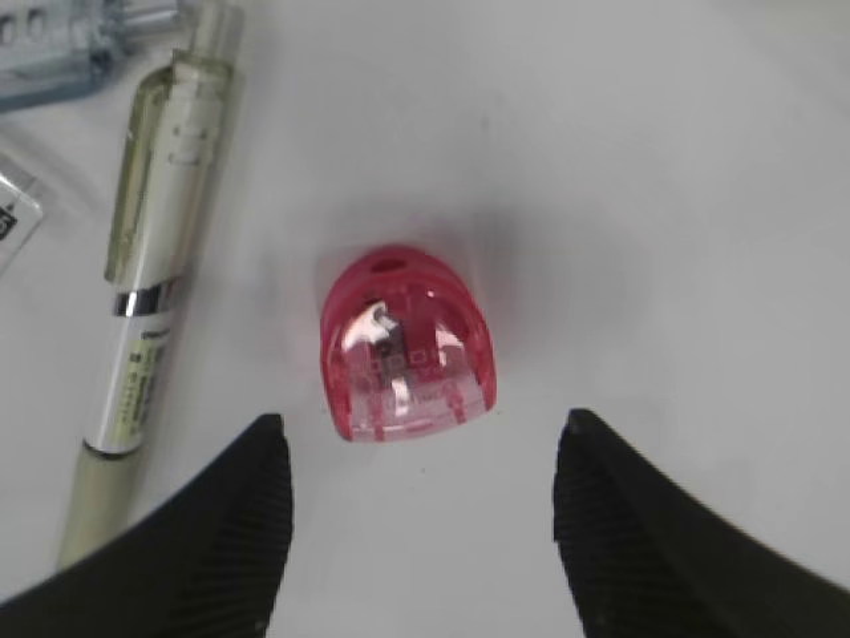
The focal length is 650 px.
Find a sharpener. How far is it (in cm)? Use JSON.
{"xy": [409, 346], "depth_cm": 13.5}
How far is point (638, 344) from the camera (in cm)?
16.0
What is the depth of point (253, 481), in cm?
9.2
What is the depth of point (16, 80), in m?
0.116
